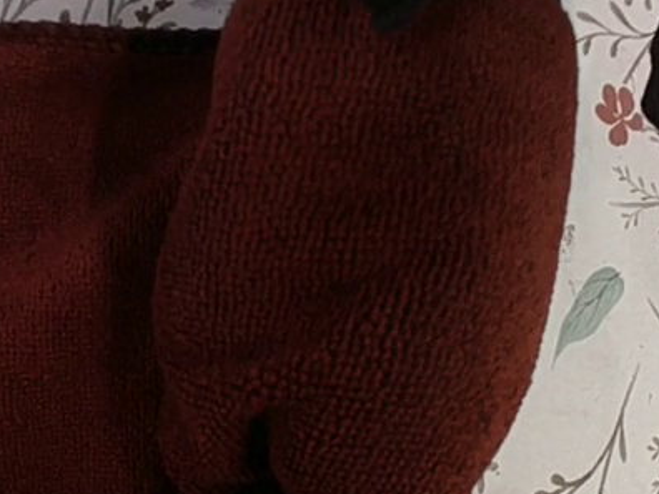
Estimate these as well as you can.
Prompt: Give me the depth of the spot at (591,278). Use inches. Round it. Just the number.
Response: 5

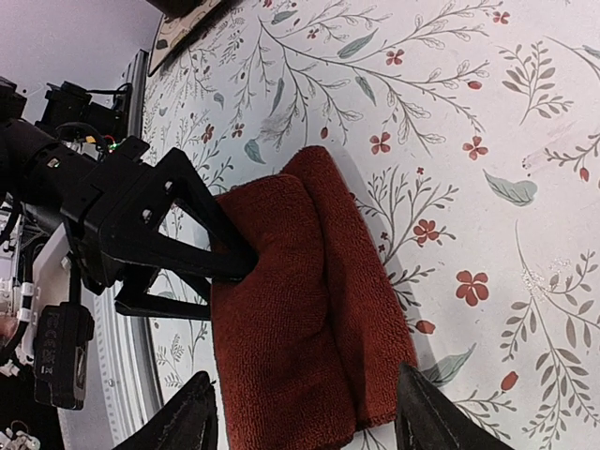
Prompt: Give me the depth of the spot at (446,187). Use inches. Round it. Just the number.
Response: 6

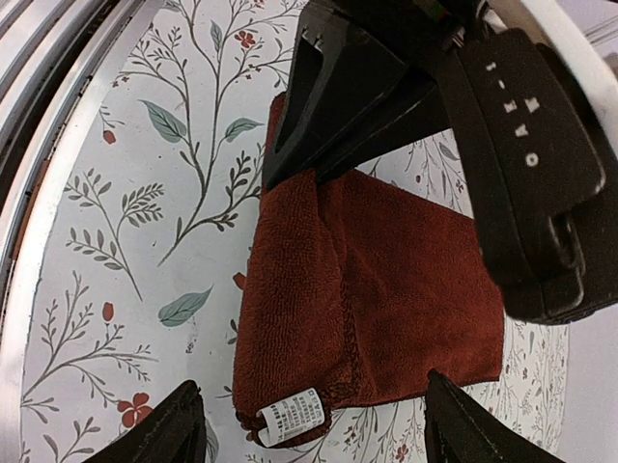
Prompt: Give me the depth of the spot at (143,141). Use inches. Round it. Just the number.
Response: 6

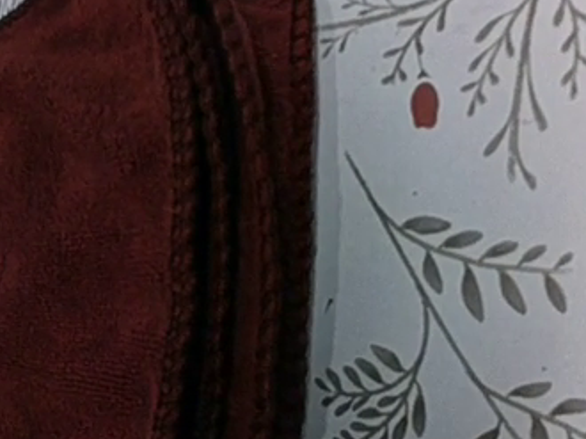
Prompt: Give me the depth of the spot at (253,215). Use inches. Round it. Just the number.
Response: 4

